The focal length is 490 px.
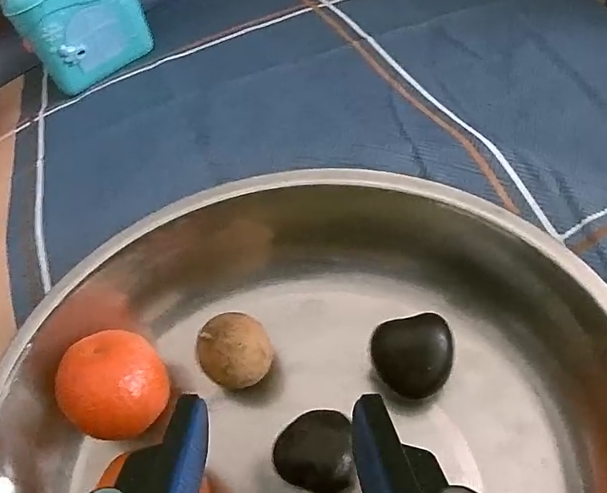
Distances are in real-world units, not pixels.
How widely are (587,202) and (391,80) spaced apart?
0.113 meters

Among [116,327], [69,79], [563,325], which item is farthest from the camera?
[69,79]

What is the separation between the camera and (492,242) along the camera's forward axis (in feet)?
0.496

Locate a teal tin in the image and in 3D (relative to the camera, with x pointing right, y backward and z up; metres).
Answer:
(82, 26), at (-0.128, -0.250, 0.134)

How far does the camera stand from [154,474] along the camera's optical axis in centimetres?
8.1

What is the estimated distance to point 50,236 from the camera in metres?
0.205

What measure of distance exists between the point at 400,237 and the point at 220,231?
0.205ft

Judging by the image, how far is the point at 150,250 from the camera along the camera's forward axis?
166 millimetres

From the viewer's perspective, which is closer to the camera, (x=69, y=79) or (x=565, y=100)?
(x=565, y=100)

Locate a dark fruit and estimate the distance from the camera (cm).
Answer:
(315, 451), 13.1 cm

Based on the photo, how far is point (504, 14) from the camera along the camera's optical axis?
267 mm

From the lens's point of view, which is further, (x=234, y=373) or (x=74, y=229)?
(x=74, y=229)

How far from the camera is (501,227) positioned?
0.485 feet

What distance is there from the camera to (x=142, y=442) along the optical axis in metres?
0.153

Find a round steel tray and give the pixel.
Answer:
(583, 262)

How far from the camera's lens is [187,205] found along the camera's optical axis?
0.168 metres

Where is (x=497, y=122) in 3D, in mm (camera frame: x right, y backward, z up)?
(91, -213, 59)

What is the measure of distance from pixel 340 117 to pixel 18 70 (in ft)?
0.867

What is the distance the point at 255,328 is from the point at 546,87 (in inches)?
7.63

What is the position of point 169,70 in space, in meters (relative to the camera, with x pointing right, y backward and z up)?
(-0.077, -0.269, 0.105)
